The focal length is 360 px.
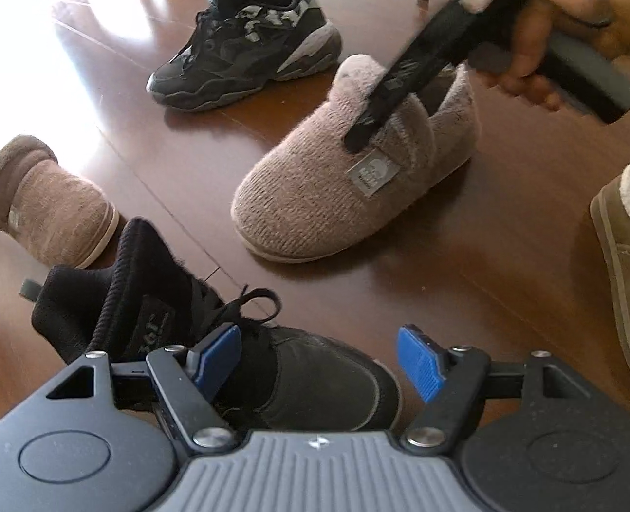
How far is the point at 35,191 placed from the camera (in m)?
0.345

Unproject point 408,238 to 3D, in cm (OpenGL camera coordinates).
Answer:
(8.8, 1.7, -34.6)

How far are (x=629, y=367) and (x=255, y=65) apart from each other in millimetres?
548

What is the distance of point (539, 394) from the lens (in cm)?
7.1

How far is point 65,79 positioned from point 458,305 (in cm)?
96.4

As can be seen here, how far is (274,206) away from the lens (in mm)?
308

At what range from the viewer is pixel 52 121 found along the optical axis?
59.6cm

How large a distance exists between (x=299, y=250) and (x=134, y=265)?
175 mm

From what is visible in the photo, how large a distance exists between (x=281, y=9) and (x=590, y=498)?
50.8 cm

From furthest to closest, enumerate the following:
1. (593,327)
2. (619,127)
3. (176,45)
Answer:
(176,45) > (619,127) > (593,327)

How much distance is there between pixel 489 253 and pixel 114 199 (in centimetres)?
44.9

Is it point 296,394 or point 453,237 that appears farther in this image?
point 453,237

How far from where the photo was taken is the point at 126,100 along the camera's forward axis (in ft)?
1.828

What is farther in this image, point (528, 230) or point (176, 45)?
point (176, 45)

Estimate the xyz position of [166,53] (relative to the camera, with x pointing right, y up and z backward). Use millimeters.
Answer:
(-296, 400, -623)

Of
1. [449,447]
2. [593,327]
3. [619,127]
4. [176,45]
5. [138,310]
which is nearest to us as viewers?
[449,447]

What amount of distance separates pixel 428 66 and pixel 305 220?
0.159 m

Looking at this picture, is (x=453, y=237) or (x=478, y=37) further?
(x=453, y=237)

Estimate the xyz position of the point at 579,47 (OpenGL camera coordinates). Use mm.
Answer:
(171, 137, -170)

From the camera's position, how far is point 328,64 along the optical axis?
48.1 centimetres

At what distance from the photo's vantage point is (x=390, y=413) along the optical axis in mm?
223

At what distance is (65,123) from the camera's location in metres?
0.577

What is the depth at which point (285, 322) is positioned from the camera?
1.072 ft
